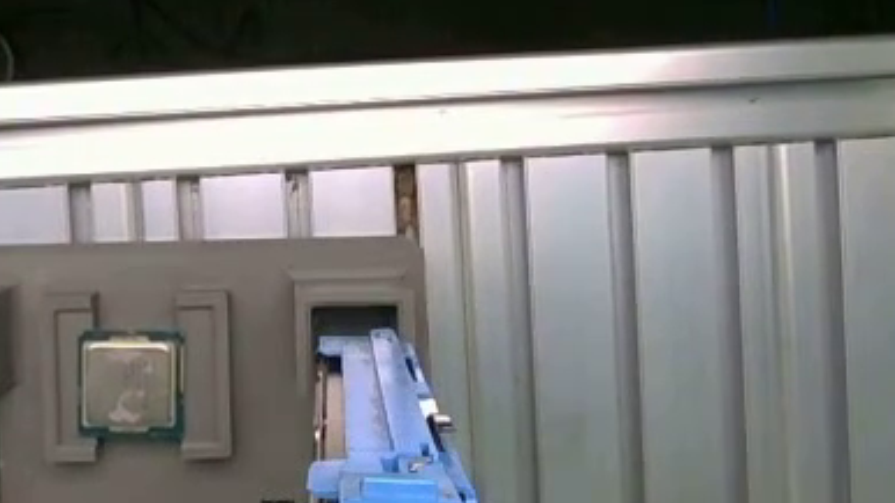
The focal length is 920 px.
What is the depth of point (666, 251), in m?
0.34
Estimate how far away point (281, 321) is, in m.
0.33
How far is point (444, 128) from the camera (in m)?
0.34
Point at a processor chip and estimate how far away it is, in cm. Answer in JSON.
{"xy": [128, 369], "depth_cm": 31.6}
